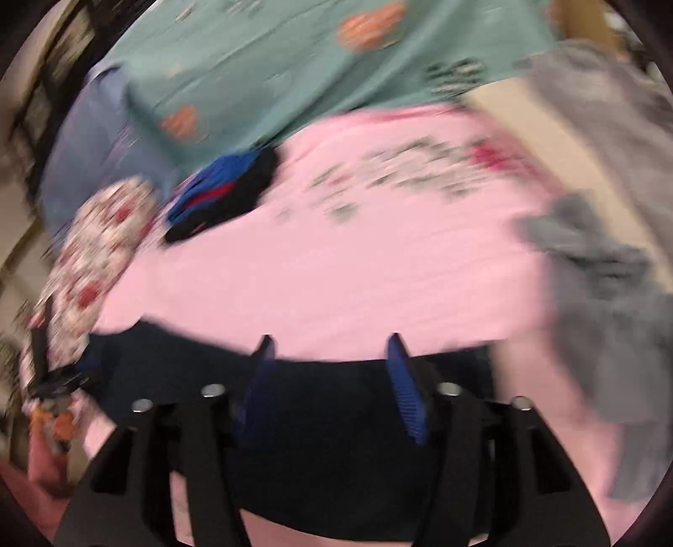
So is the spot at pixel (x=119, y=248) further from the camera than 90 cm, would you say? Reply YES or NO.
NO
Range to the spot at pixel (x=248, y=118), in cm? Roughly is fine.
57 cm
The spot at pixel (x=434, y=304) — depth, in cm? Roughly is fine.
21 cm
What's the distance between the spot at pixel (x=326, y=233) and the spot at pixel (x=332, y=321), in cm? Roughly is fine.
14 cm
